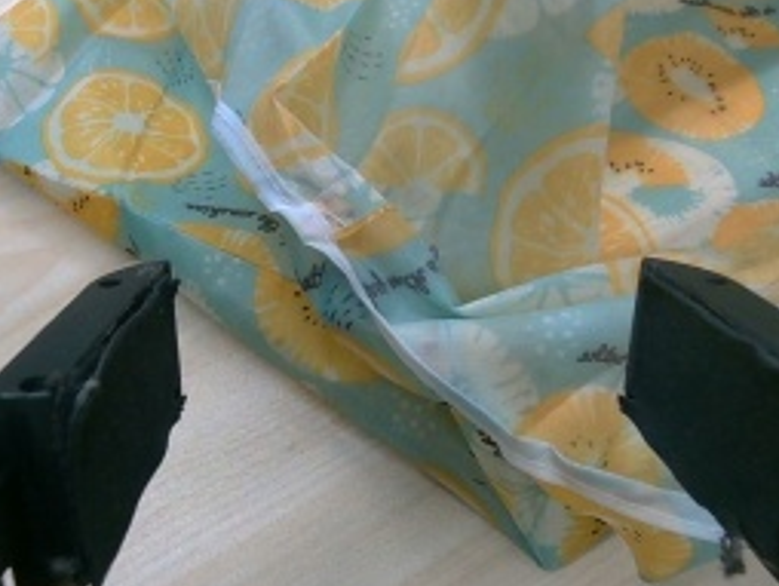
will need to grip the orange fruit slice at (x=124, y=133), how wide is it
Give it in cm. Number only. 5.3
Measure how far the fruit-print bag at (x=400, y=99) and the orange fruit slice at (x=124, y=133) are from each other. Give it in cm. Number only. 10.9
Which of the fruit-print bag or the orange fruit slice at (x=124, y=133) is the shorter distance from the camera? fruit-print bag
